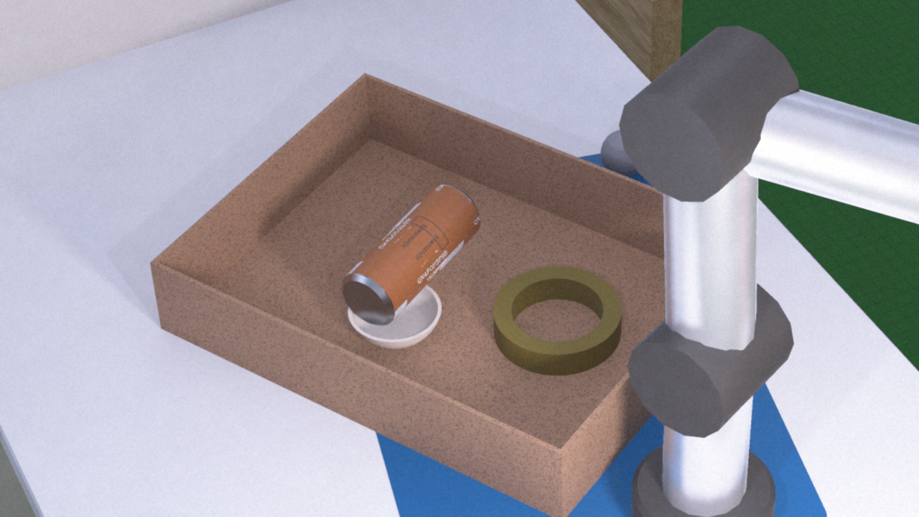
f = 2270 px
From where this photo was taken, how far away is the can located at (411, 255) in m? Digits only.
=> 1.86
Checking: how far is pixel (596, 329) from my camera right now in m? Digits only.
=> 1.86
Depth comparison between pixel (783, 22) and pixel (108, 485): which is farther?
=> pixel (783, 22)
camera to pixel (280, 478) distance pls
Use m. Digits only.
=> 1.78
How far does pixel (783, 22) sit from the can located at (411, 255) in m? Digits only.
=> 1.90
